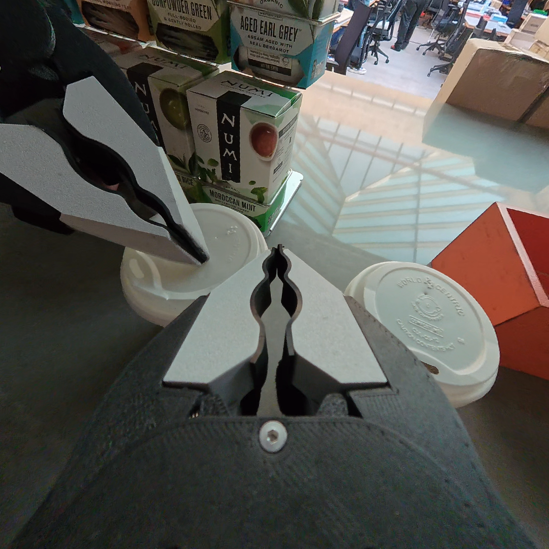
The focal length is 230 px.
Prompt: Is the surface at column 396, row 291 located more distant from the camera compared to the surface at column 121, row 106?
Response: Yep

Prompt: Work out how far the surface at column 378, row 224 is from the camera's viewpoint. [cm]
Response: ~35.6 centimeters

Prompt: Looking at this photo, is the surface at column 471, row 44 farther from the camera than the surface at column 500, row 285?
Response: Yep

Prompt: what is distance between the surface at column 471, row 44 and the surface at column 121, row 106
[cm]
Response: ~101.1 centimeters

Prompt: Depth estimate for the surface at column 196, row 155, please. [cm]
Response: ~25.0 centimeters

